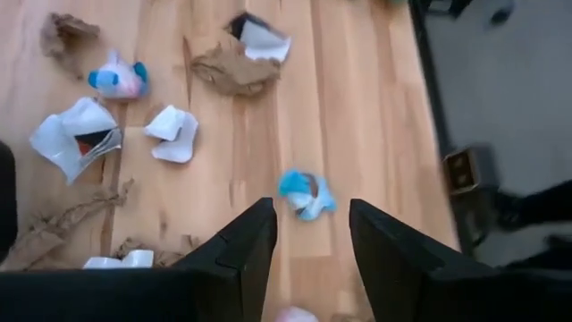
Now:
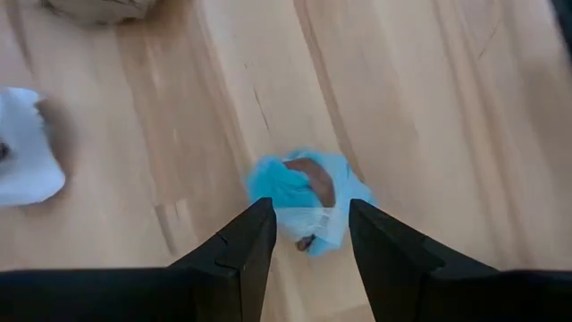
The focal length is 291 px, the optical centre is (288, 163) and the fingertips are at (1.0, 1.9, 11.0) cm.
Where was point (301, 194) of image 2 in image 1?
[304, 184]
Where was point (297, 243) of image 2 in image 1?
[296, 210]
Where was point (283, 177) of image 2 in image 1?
[298, 176]
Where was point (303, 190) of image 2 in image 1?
[305, 183]
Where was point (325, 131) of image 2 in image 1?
[319, 165]
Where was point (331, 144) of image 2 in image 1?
[320, 172]
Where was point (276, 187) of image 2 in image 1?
[294, 180]
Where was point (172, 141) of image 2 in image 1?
[246, 152]
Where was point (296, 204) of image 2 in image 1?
[300, 191]
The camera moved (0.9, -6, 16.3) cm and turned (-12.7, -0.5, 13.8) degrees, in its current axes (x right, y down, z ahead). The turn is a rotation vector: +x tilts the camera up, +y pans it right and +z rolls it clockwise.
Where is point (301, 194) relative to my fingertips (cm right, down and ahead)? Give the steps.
Same point in image 1: (304, 184)
Lens distortion: small
Without the rotation = (304, 184) rotated by (12.7, 0.5, -13.8) degrees = (303, 115)
Shift in y = 115 - 194 = -79 px
Pixels from centre = 115 - 163 = -48 px
Depth = (focal length * move down - pixels from centre * move ahead) / shift = (291 * (-6) - (-48) * 16.3) / (-79) = (-1746 - (-782.4)) / (-79) = -963.6 / (-79) = 12.2 cm
Right of the camera = (x - centre x) * depth / focal length = (301 - 288) * 12.2 / 291 = 0.5 cm
Down from the camera = (y - centre y) * depth / focal length = (194 - 163) * 12.2 / 291 = 1.3 cm
From the fingertips = (right, down, depth) - fingertips = (0.5, 1.3, 12.2) - (1.0, 1.9, 11.0) = (-0.5, -0.6, 1.2) cm
Between the fingers? maybe
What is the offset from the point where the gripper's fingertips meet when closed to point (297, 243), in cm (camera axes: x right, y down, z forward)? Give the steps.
Same point in image 1: (296, 210)
Lens distortion: small
Without the rotation = (296, 210) rotated by (12.7, 0.5, -13.8) degrees = (302, 142)
Shift in y = 142 - 243 = -101 px
Pixels from centre = 142 - 163 = -21 px
Depth = (focal length * move down - pixels from centre * move ahead) / shift = (291 * (-6) - (-21) * 16.3) / (-101) = (-1746 - (-342.3)) / (-101) = -1403.7 / (-101) = 13.9 cm
Right of the camera = (x - centre x) * depth / focal length = (297 - 288) * 13.9 / 291 = 0.4 cm
Down from the camera = (y - centre y) * depth / focal length = (243 - 163) * 13.9 / 291 = 3.8 cm
From the fingertips = (right, down, depth) - fingertips = (0.4, 3.8, 13.9) - (1.0, 1.9, 11.0) = (-0.6, 1.9, 2.9) cm
Between the fingers? no
